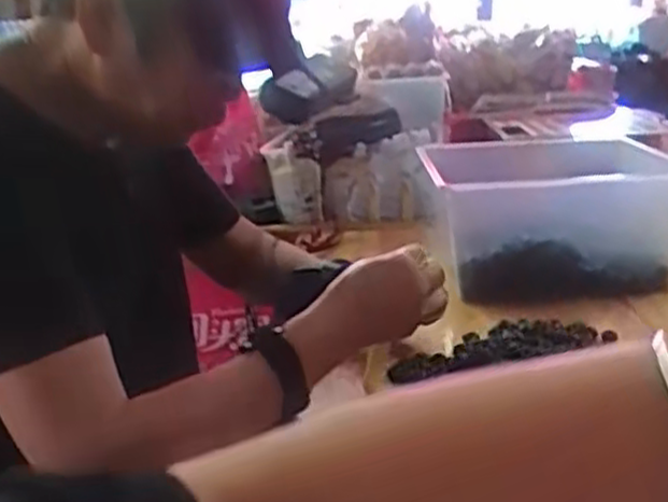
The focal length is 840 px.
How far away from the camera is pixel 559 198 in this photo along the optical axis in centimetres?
89.7

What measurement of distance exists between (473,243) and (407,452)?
71.9cm

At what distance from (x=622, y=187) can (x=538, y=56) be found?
0.99m

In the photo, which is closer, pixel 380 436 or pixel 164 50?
pixel 380 436

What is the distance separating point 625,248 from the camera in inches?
37.28

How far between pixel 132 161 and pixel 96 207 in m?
0.14

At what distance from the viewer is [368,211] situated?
4.560 ft

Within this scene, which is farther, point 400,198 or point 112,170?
point 400,198

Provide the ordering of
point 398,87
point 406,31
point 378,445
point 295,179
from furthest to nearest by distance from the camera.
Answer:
1. point 406,31
2. point 398,87
3. point 295,179
4. point 378,445

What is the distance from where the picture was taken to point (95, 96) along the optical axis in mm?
704

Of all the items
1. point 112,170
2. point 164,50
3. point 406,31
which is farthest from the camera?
point 406,31

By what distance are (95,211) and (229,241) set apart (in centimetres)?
15.5

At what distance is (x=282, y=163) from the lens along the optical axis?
128.9 cm

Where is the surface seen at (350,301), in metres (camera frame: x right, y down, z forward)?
(0.013, 0.041, 0.694)

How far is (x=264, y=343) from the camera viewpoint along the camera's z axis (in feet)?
2.22

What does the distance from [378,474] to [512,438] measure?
0.04m

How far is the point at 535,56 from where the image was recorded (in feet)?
5.95

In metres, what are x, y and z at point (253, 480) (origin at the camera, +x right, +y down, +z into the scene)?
(-0.024, 0.069, 0.253)

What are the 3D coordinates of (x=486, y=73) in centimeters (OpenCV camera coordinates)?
(34.5, -40.0, 187.9)

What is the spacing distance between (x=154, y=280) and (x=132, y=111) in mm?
391

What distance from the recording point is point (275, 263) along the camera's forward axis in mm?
987

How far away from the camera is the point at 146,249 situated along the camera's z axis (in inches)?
38.90

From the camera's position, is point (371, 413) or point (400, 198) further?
point (400, 198)
